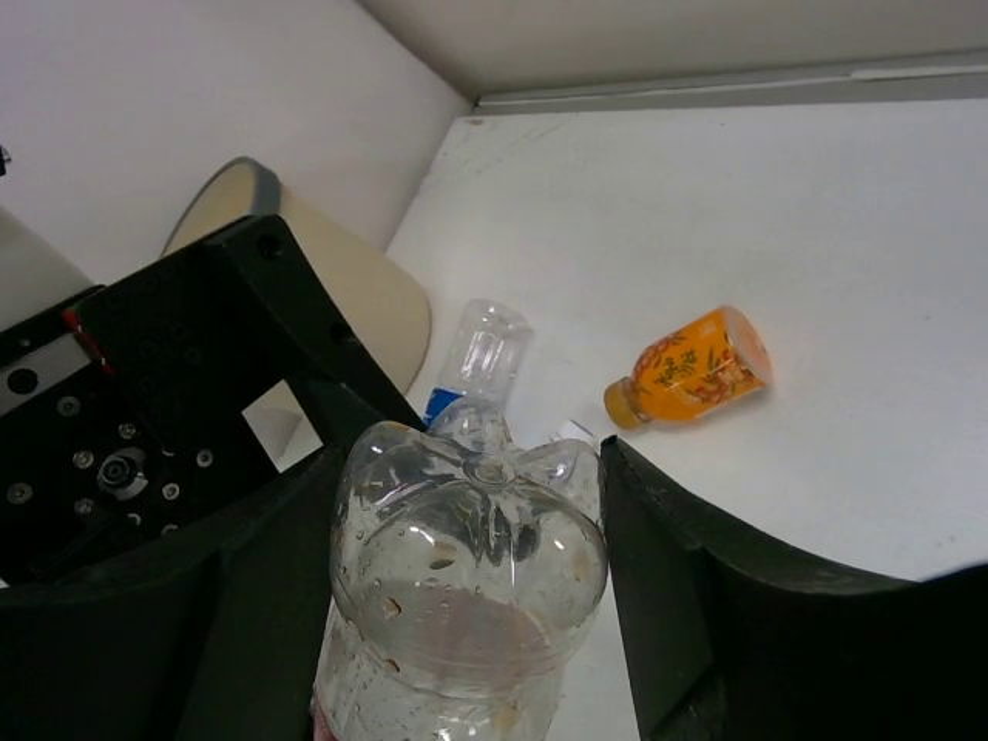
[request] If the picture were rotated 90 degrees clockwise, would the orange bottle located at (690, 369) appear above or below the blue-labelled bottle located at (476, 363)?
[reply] below
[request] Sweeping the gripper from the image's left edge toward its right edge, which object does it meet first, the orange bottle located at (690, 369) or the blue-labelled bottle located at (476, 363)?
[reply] the blue-labelled bottle
